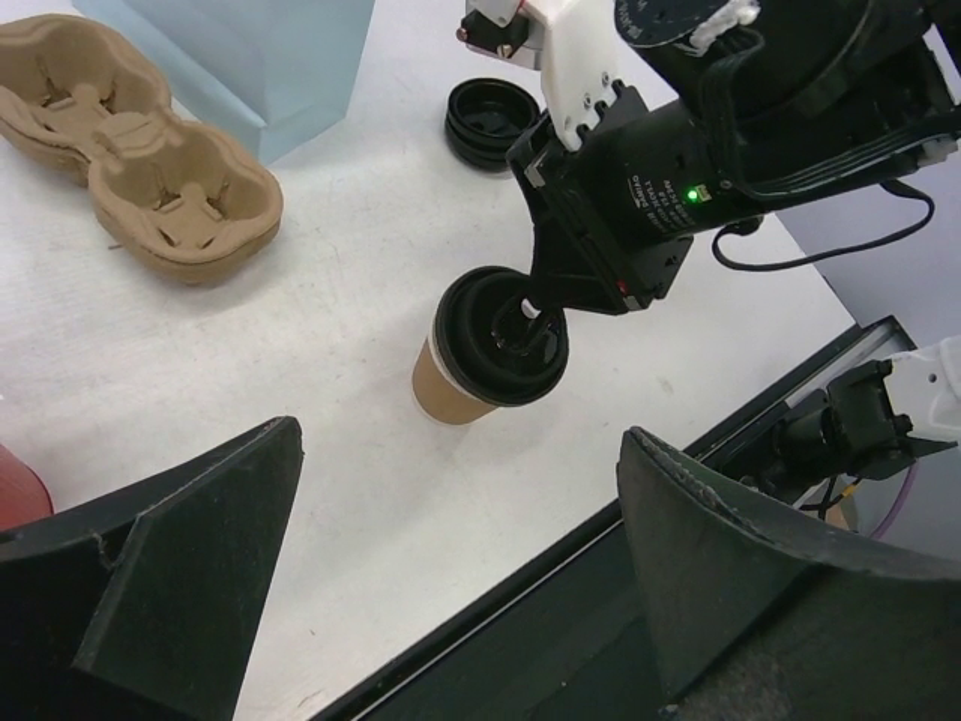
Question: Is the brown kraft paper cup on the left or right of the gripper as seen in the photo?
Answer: left

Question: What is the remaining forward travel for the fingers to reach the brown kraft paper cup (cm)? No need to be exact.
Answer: 17

